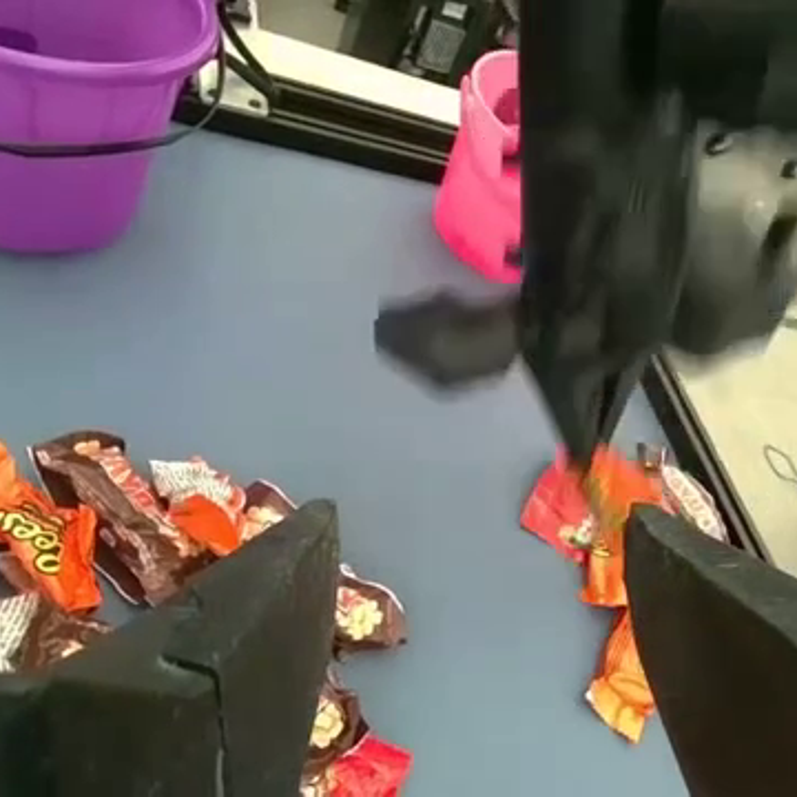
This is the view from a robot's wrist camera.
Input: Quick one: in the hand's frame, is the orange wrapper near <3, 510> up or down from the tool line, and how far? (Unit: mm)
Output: down 76
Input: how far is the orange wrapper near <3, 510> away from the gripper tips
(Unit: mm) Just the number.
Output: 231
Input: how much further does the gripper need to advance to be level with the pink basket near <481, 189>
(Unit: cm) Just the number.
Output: 42.0
